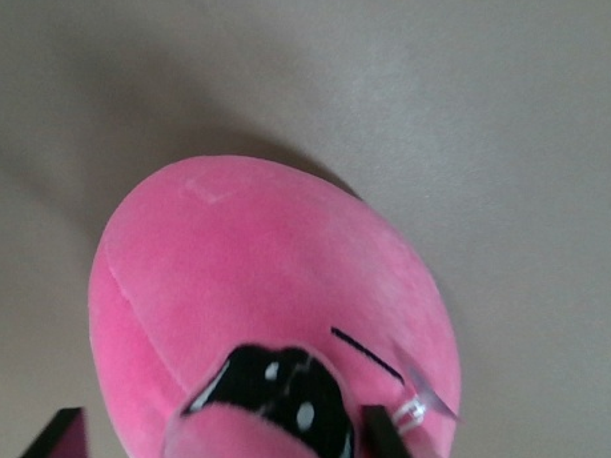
[request] Say the move that gets the fingers lined up with the toy seen at 261,309. Reply in plain English.
[reply] 1.2 cm to the right and 3.6 cm up in the gripper frame.
